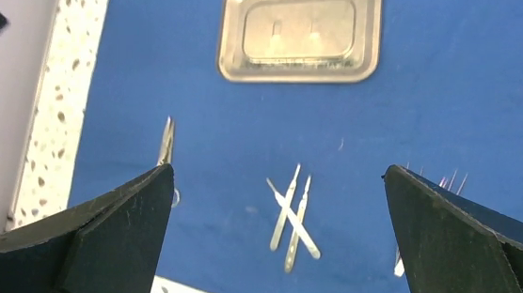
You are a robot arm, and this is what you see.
> Check the distance from my fingertips to the blue cloth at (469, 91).
a) 0.387 m
b) 1.398 m
c) 0.911 m
d) 0.594 m
a
